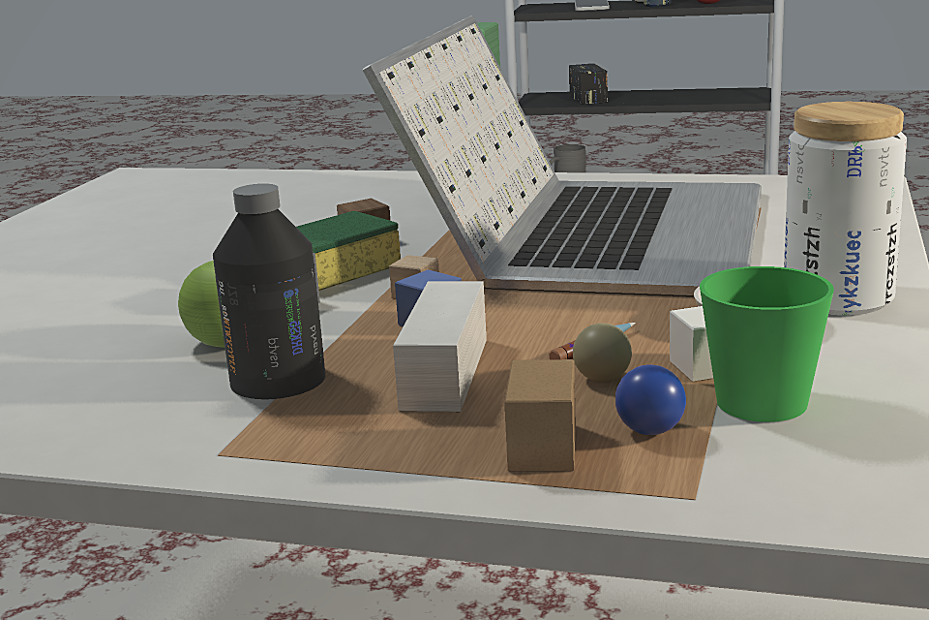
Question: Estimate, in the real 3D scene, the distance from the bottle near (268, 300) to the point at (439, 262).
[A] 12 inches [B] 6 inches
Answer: [A]

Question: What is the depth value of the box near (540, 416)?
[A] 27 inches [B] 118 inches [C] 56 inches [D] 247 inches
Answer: [A]

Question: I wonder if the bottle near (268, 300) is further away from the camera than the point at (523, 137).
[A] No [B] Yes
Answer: [A]

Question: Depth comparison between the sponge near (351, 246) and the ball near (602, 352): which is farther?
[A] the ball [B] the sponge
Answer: [B]

